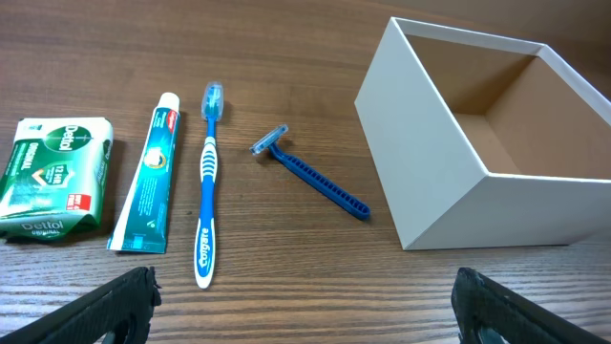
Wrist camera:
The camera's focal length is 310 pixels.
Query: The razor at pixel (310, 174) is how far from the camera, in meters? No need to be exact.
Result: 0.27
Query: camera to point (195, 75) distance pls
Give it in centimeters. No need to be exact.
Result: 33
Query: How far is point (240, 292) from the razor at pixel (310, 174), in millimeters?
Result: 112
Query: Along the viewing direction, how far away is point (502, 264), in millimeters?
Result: 265
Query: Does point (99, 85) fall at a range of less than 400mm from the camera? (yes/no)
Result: Yes.
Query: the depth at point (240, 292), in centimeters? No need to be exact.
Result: 20
